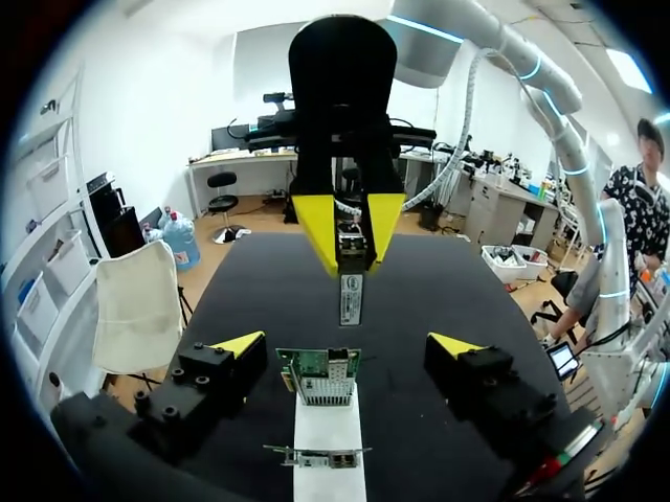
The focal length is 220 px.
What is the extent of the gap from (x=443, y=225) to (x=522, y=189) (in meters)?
1.078

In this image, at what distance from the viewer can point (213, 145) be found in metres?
2.388

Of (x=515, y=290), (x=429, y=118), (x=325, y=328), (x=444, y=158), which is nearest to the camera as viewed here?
(x=325, y=328)

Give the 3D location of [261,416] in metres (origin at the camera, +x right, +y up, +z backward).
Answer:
(-0.108, -0.208, -0.213)

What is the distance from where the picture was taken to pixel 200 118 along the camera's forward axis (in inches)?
76.57

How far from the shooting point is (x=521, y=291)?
4.868 ft

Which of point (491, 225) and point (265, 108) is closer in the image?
point (491, 225)

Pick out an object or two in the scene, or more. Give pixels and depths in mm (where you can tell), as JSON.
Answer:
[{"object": "slim metal optical module", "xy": [351, 296]}, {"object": "green network card", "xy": [319, 374], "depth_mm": 172}]

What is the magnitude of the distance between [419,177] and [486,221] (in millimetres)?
1253

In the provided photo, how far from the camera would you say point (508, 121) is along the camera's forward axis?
6.717ft

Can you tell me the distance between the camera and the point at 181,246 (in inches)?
57.11

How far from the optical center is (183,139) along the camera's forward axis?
1768mm

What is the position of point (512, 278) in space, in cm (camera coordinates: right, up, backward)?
(147.9, -20.4, -152.7)

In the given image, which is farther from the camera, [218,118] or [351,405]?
[218,118]

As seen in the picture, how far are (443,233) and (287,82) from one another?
8.676ft

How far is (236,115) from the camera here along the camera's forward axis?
7.325 ft

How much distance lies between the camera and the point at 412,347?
0.319m

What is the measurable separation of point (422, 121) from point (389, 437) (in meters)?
3.052
